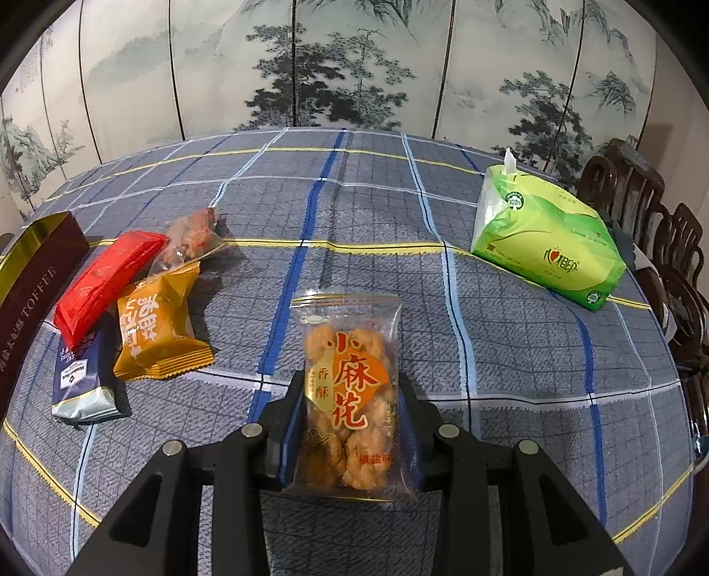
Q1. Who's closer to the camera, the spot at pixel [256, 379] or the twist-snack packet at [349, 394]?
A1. The twist-snack packet at [349, 394]

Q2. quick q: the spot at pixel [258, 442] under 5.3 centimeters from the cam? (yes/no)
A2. No

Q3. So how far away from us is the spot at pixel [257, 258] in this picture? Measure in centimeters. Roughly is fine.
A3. 18 centimeters

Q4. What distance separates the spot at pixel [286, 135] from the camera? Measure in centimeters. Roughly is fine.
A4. 37 centimeters

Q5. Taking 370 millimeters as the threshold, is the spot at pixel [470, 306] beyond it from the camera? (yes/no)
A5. No

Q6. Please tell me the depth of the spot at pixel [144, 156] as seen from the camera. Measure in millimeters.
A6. 380 millimeters

